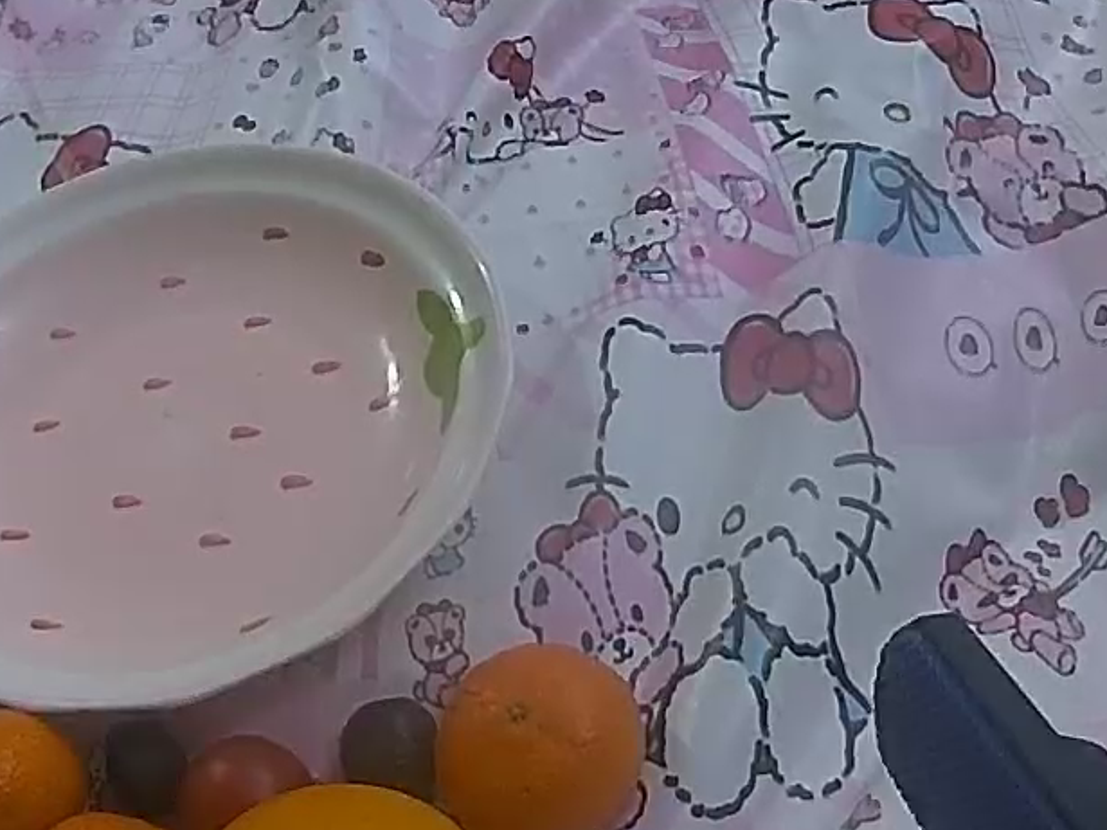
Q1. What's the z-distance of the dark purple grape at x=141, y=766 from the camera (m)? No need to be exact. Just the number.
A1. 0.23

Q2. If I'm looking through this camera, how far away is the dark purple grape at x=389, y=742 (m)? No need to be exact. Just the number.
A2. 0.23

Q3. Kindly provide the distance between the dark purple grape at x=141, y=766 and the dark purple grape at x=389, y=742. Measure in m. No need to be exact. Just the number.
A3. 0.06

